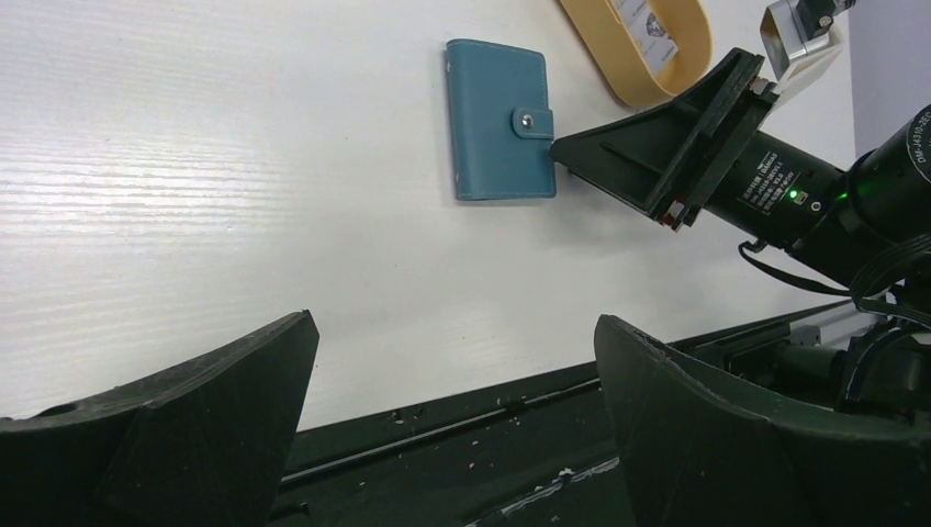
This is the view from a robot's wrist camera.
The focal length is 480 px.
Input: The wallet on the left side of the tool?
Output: no
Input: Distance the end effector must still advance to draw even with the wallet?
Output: ~20.2 cm
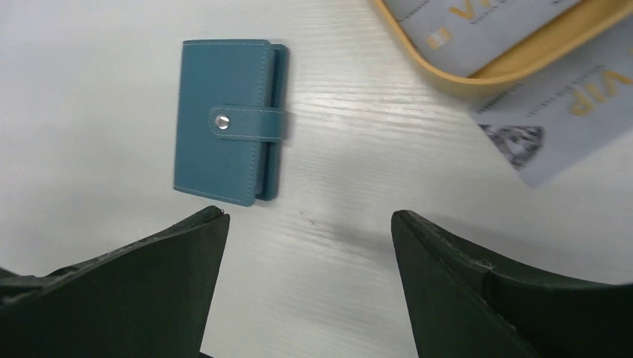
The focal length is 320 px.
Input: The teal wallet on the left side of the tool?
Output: yes
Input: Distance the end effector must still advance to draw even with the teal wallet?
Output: ~7.6 cm
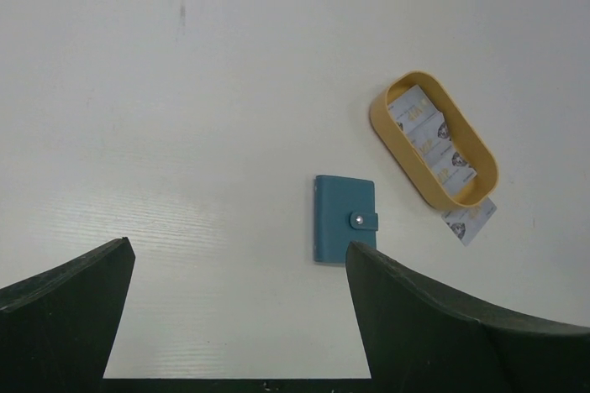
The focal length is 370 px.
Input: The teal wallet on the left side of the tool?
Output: no
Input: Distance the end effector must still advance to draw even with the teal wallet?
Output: ~20.5 cm
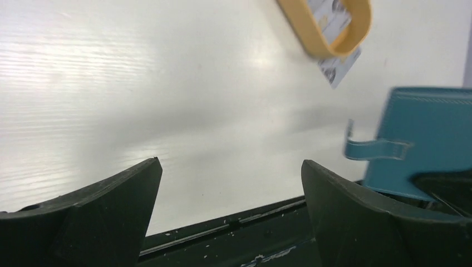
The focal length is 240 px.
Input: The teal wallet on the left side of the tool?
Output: no
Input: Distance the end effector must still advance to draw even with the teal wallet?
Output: ~3.9 cm
